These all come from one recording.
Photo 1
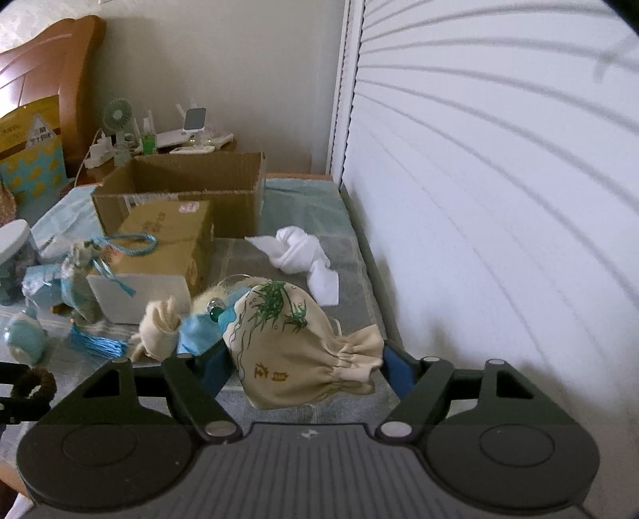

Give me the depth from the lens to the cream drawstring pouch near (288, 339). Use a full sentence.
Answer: The cream drawstring pouch near (288, 339) is at a depth of 11.9 centimetres.
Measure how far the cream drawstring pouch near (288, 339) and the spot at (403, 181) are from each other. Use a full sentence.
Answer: From the cream drawstring pouch near (288, 339) to the spot at (403, 181) it is 21.1 centimetres.
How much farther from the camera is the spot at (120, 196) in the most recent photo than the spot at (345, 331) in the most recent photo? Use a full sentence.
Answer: Taking the spot at (345, 331) in the most recent photo as the reference, the spot at (120, 196) in the most recent photo is farther away by 4.5 centimetres.
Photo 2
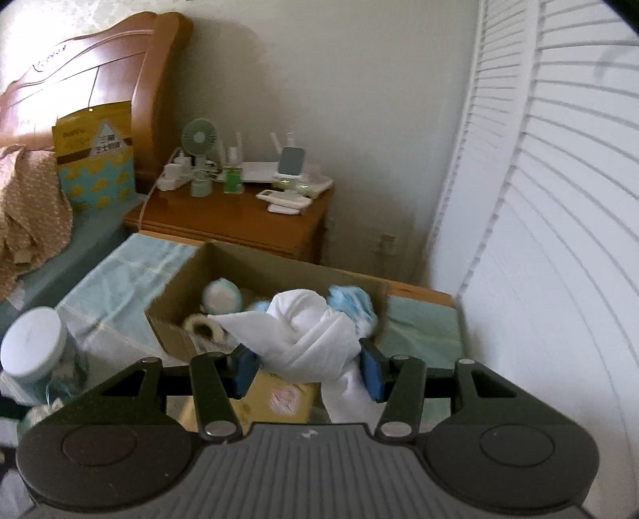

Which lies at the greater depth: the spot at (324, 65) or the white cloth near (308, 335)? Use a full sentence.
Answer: Checking the spot at (324, 65) against the white cloth near (308, 335), the farther from the camera turns out to be the spot at (324, 65).
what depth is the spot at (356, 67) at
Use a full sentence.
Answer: By my estimate, the spot at (356, 67) is 67.5 centimetres from the camera.
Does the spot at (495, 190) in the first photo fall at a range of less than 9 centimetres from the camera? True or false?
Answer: False
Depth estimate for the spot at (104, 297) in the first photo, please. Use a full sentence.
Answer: The depth of the spot at (104, 297) in the first photo is 21.2 centimetres.
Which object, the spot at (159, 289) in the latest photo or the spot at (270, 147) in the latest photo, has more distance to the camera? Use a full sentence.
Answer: Of the pair the spot at (159, 289) in the latest photo and the spot at (270, 147) in the latest photo, the one farther out is the spot at (270, 147) in the latest photo.
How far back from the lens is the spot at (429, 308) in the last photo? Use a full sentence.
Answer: The spot at (429, 308) in the last photo is at a depth of 39.4 centimetres.
